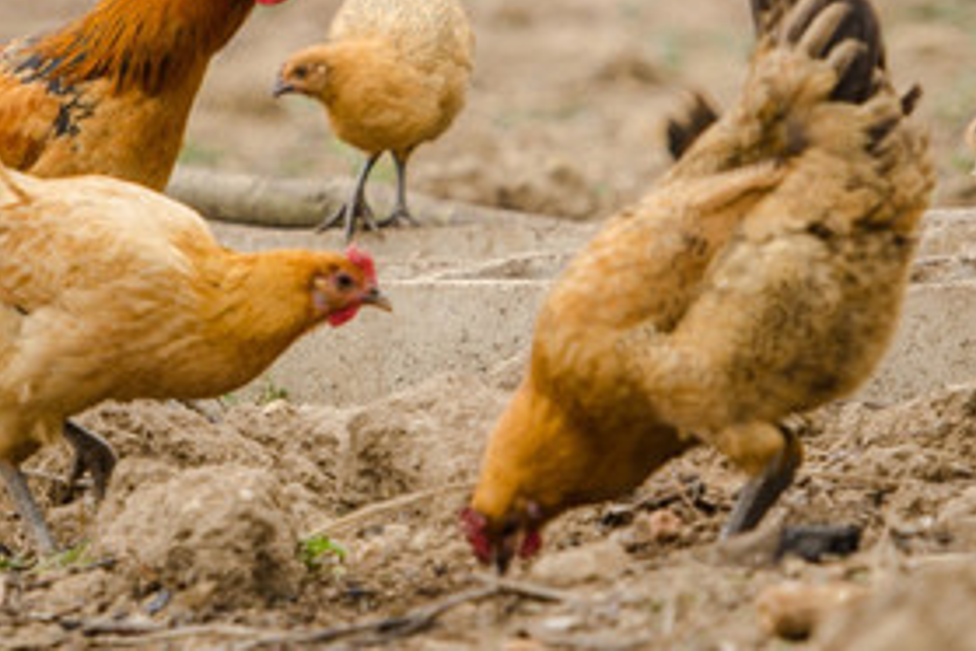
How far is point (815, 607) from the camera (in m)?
6.996
